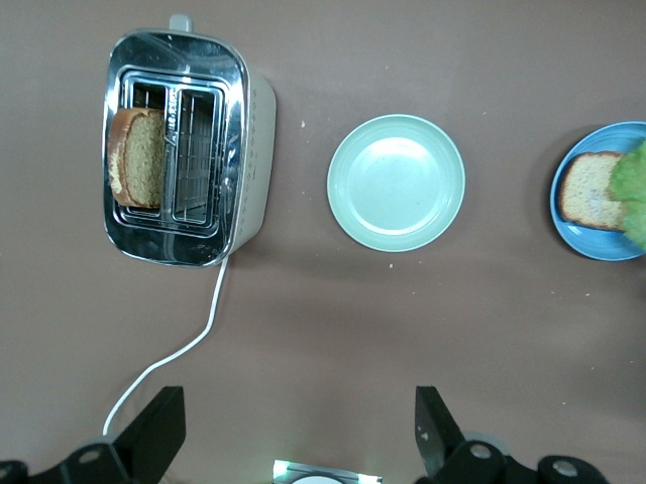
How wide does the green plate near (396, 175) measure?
About 198 mm.
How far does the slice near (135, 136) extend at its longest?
About 99 mm.
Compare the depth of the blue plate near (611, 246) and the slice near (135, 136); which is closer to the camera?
The closer one is the slice.
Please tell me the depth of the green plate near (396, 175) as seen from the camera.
Around 581 mm.
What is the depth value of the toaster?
396 mm, roughly.
